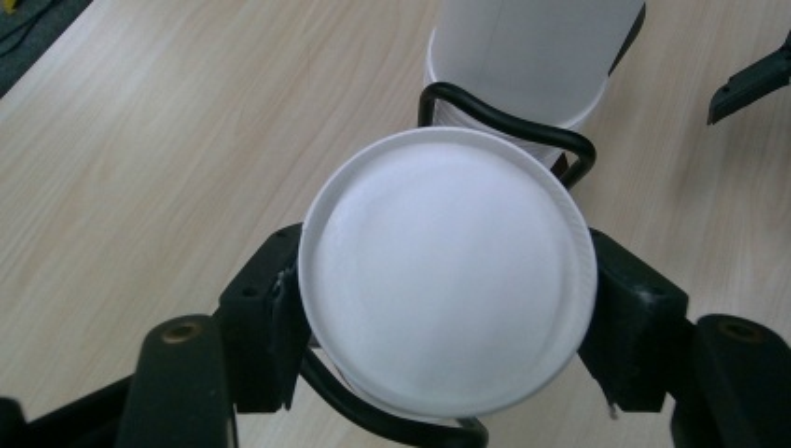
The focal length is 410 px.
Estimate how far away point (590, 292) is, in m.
0.076
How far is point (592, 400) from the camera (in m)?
0.226
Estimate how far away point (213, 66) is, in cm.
30.4
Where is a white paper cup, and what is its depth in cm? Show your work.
Position in the image: (448, 260)
Edges: (365, 150), (527, 394)
Apparent size = sqrt((527 - 365)^2 + (394 - 150)^2) = 293 px
Actual size: about 5.6 cm
Distance from the camera = focal length * actual size / apparent size = 410 * 5.6 / 293 = 7.8 cm
